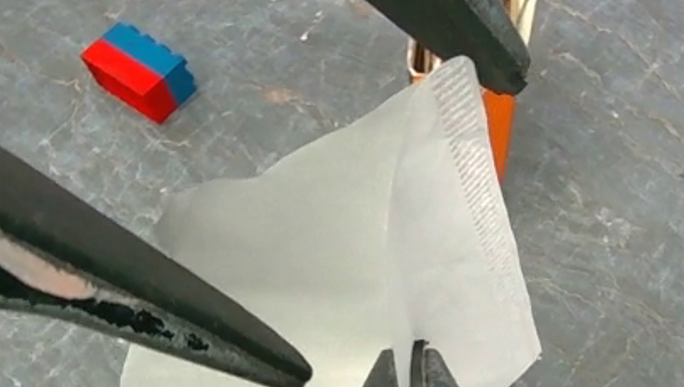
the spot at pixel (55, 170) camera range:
20.8 inches
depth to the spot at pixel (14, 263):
3.3 inches
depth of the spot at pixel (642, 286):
16.9 inches
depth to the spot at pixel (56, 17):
23.8 inches
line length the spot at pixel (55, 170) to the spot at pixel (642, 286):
15.6 inches
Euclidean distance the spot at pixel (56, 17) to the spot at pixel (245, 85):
6.6 inches
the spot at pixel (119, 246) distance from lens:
4.1 inches
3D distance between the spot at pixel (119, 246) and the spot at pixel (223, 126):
17.1 inches
